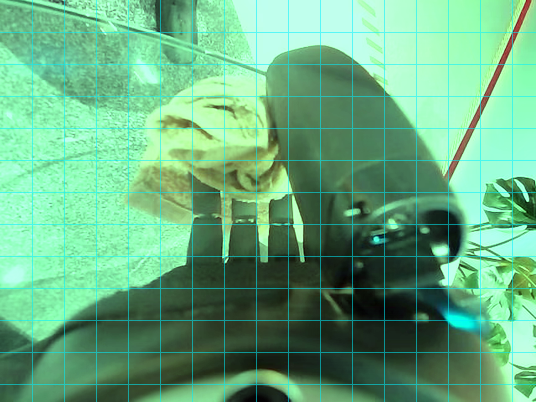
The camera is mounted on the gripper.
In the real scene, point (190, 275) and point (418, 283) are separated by 6 cm, point to point.
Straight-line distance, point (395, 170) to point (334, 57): 5 cm.
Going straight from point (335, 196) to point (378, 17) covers 102 cm.
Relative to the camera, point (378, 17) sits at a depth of 83 cm.
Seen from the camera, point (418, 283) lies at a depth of 5 cm.
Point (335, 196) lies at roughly 6 cm from the camera.
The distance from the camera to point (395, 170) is 6 cm.
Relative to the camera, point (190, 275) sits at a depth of 7 cm.
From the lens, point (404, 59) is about 97 cm away.
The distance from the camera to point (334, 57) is 8 cm.
